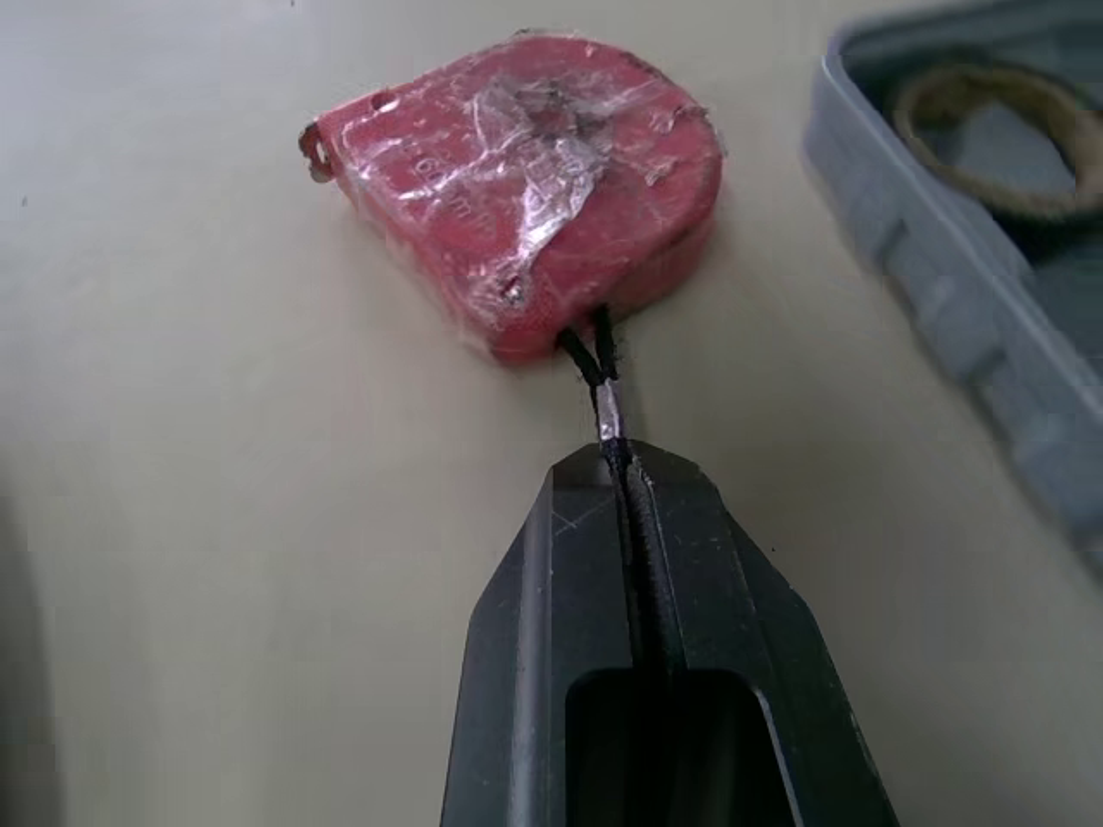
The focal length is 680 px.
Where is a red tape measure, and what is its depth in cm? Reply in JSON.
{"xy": [517, 183], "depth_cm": 10.7}
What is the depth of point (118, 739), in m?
0.083
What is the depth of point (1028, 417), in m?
0.094
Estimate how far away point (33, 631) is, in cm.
9.0
